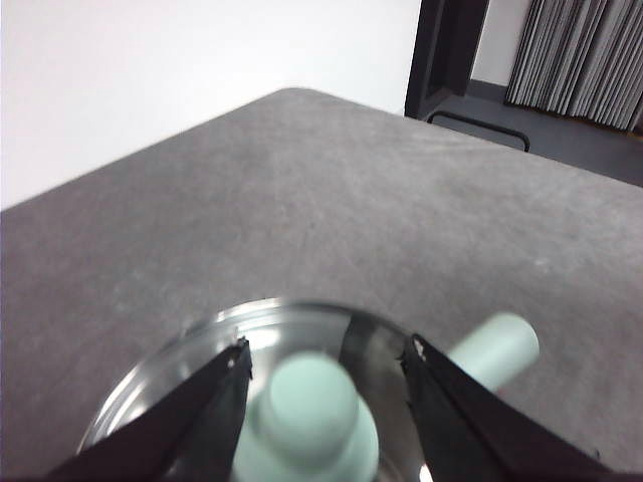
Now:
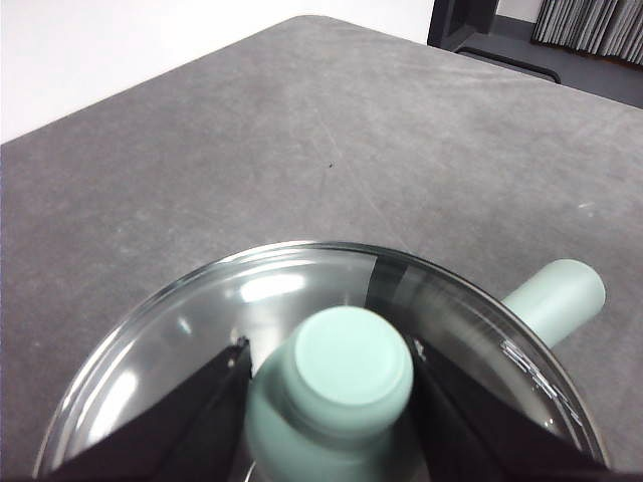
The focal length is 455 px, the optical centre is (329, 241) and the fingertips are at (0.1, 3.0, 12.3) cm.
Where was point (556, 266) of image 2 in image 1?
[497, 321]
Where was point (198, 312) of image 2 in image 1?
[194, 362]
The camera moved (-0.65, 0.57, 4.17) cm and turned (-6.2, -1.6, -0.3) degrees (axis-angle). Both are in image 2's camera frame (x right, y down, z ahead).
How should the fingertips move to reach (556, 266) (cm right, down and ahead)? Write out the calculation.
In image 1: (497, 321)
Lens distortion: small
Without the rotation = (497, 321) rotated by (6.2, 1.6, 0.3) degrees = (509, 272)
Parallax in x = 509 - 556 = -47 px
Pixels from centre = 509 - 329 = 180 px
Depth = (focal length * move right - pixels from centre * move ahead) / parallax = (455 * (-0.65) - 180 * 4.17) / (-47) = (-295.75 - 750.6) / (-47) = -1046.35 / (-47) = 22.3 cm
Right of the camera = (x - centre x) * depth / focal length = (556 - 329) * 22.3 / 455 = 11.1 cm
Down from the camera = (y - centre y) * depth / focal length = (266 - 241) * 22.3 / 455 = 1.2 cm
From the fingertips = (right, down, depth) - fingertips = (11.1, 1.2, 22.3) - (0.1, 3.0, 12.3) = (11.0, -1.8, 10.0) cm
Between the fingers? no
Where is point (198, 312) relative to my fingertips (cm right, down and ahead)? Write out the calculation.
In image 1: (194, 362)
Lens distortion: small, but the point shifts too little to triangulate reliably
Depth ≈ 16.9 cm
Right of the camera = (x - centre x) * depth / focal length = (198 - 329) * 16.9 / 455 = -4.9 cm
Down from the camera = (y - centre y) * depth / focal length = (312 - 241) * 16.9 / 455 = 2.6 cm
From the fingertips = (right, down, depth) - fingertips = (-4.9, 2.6, 16.9) - (0.1, 3.0, 12.3) = (-5.0, -0.4, 4.6) cm
Between the fingers? no
